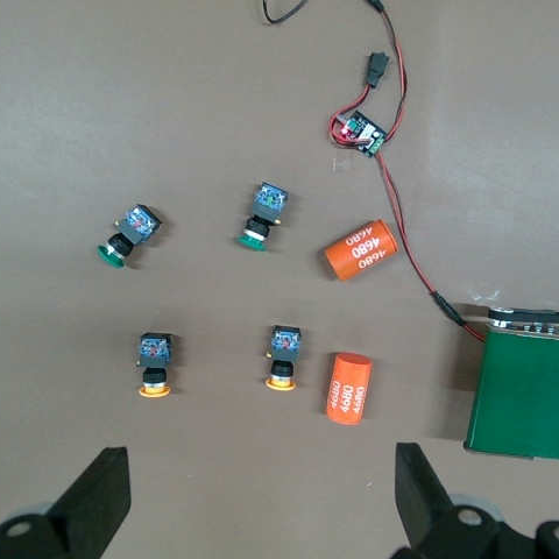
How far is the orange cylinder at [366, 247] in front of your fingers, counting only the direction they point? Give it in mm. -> That'd be 376 millimeters.
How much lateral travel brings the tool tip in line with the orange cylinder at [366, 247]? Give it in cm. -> Roughly 9.5 centimeters right for the orange cylinder at [366, 247].
